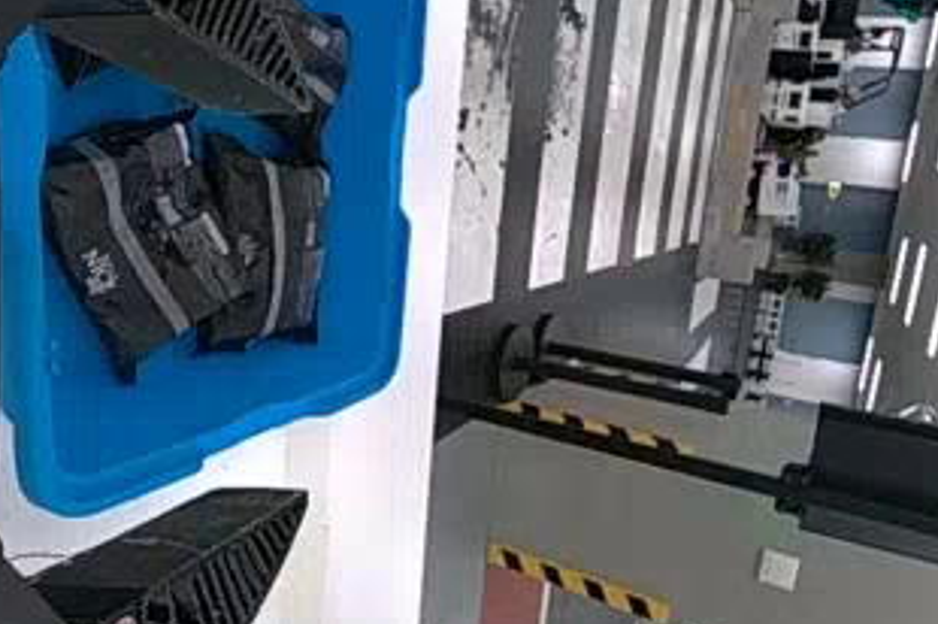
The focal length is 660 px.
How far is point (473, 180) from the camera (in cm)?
219.1
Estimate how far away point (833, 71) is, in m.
9.04
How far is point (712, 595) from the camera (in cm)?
246.8
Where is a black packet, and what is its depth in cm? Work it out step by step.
Pixel: (134, 225)
Opposite edges: (104, 129), (171, 337)
Size in the image = √((171 - 104)² + (337 - 129)²) = 219 px
Physical size ≈ 10.4 cm
Depth = focal length · physical size / size in the image = 660 · 10.4 / 219 = 31.3 cm
